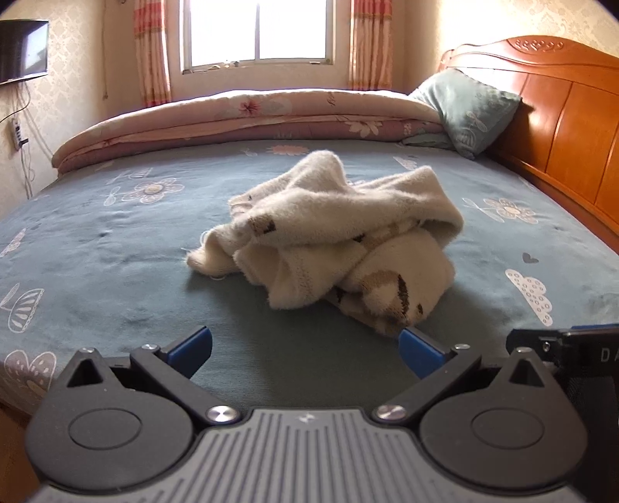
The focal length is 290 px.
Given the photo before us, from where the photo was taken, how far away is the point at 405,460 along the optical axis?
44 millimetres

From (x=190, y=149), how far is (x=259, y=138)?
0.924 ft

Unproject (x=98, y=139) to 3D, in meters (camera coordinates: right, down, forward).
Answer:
(-0.935, -0.537, 0.968)

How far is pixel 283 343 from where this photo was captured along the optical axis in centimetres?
30.2

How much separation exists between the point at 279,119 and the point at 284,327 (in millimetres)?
977

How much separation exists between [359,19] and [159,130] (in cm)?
204.4

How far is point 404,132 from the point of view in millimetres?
1124

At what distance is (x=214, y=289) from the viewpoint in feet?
1.211

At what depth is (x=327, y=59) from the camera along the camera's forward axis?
2208mm

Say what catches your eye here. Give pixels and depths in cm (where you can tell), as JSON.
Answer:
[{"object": "bed", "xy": [116, 248], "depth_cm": 44.7}, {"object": "wall television", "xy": [23, 50]}, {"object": "rolled pink quilt", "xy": [248, 116], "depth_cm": 103.8}, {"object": "green pillow", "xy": [464, 108], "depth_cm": 96.8}, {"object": "crumpled cream fleece garment", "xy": [341, 240], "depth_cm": 29.6}, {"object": "wooden headboard", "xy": [561, 116]}]

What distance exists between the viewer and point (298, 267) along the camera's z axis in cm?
28.2

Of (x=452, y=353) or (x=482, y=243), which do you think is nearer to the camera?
(x=452, y=353)

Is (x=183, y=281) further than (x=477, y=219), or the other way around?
(x=477, y=219)

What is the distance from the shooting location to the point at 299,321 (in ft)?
1.072

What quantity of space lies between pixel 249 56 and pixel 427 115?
197.4cm

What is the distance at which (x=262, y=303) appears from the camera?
0.350 m

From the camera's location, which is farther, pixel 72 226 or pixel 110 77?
pixel 110 77

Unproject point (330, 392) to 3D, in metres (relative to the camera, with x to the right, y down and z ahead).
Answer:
(0.023, 0.126, 0.253)
